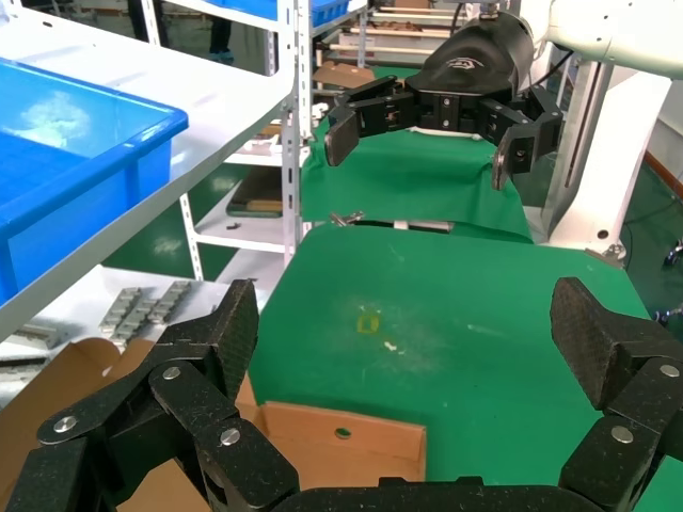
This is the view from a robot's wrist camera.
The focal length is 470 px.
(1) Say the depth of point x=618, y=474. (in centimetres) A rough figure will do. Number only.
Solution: 7
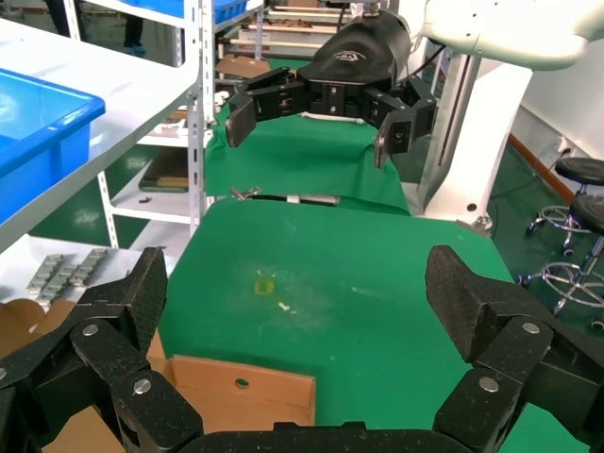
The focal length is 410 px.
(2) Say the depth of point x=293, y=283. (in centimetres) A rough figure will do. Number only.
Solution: 70
